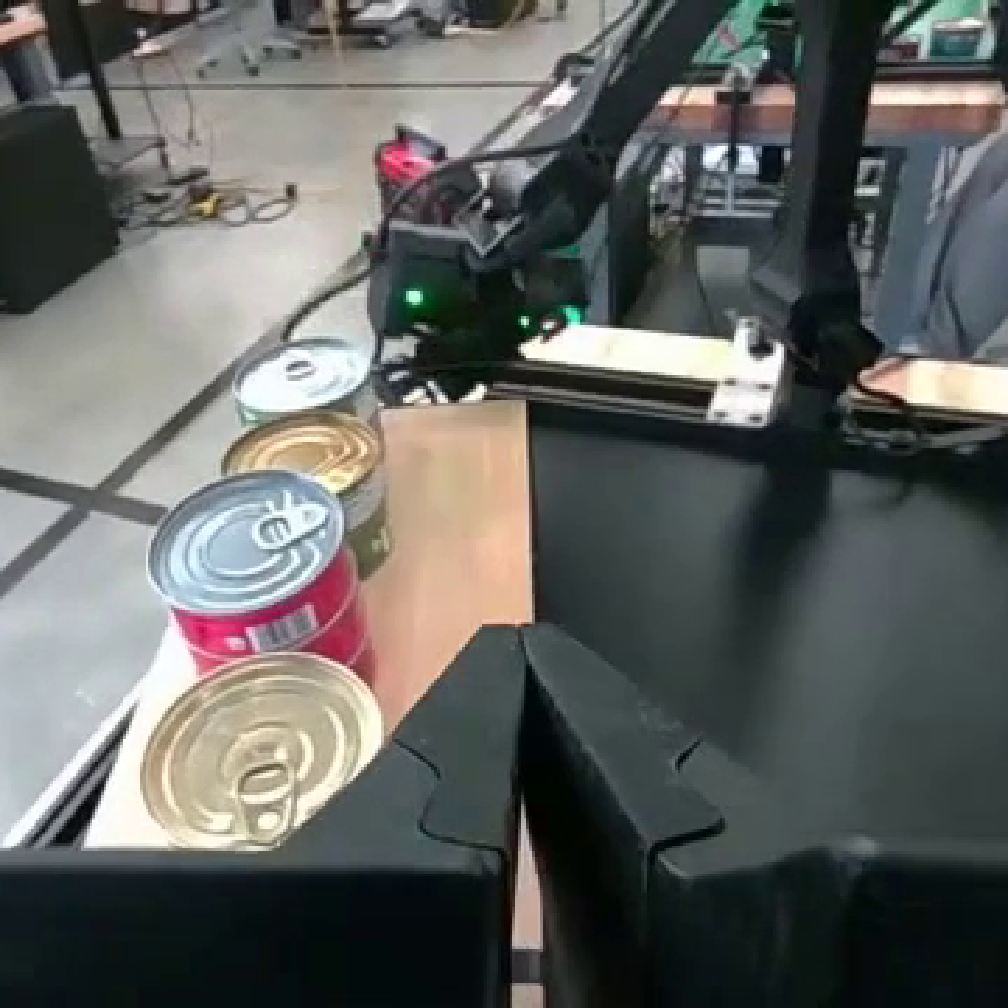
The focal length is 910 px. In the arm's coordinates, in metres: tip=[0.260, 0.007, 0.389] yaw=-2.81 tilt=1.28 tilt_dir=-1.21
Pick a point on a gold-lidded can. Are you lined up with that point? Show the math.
Gold-lidded can: at (264, 737)
Going straight down, the gripper lands: below the picture
Gap right in the picture: about -0.092 m
Gap up in the picture: about 0.133 m
Picture right, in the arm's axes = (cos(yaw), sin(yaw)) = (cos(-2.81), sin(-2.81)) = (-0.946, -0.326)
Picture up, in the arm's axes = (-sin(yaw), cos(yaw)) = (0.326, -0.946)
Move = gap right * picture right + gap up * picture up = -0.092 * (-0.946, -0.326) + 0.133 * (0.326, -0.946) = (0.130, -0.096) m
New position = tip + move = (0.260, 0.007) + (0.130, -0.096) = (0.390, -0.089) m
Distance to move = sqrt(0.130^2 + (-0.096)^2) = 0.162 m
Lined up (within 0.02 m)? 0.162 >= 0.02, so no
